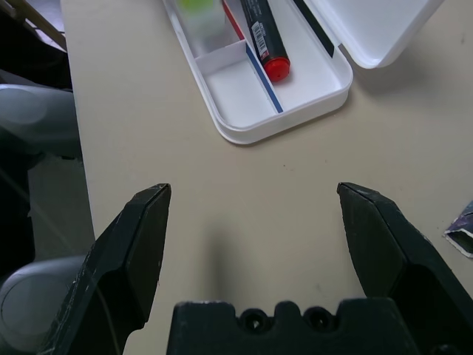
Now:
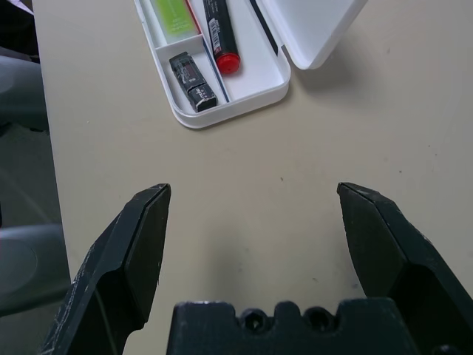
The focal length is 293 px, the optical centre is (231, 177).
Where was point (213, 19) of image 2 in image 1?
[256, 23]
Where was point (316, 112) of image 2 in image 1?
[384, 118]
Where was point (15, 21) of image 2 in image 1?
[50, 57]
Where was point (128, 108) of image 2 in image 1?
[167, 126]
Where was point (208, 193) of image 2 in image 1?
[264, 219]
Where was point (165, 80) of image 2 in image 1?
[207, 91]
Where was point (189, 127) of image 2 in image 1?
[236, 143]
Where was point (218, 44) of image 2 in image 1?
[265, 49]
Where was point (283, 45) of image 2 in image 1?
[340, 44]
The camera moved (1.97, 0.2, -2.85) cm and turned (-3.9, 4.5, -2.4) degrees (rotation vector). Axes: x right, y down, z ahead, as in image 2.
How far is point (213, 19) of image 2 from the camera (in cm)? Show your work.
Same point in image 1: (256, 23)
Lens distortion: small
Corrected for the turn = (256, 23) rotated by (3.9, -4.5, 2.4) degrees = (241, -2)
Disparity in x = 241 - 213 = 28 px
Pixels from centre = 241 - 231 = 10 px
Depth = (focal length * move right - pixels from centre * move ahead) / disparity = (293 * 1.97 - 10 * (-2.85)) / 28 = (577.21 - (-28.5)) / 28 = 605.71 / 28 = 21.6 cm
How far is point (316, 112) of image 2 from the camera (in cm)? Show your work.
Same point in image 1: (384, 118)
Lens distortion: small
Corrected for the turn = (384, 118) rotated by (3.9, -4.5, 2.4) degrees = (361, 105)
Disparity in x = 361 - 316 = 45 px
Pixels from centre = 361 - 231 = 130 px
Depth = (focal length * move right - pixels from centre * move ahead) / disparity = (293 * 1.97 - 130 * (-2.85)) / 45 = (577.21 - (-370.5)) / 45 = 947.71 / 45 = 21.1 cm
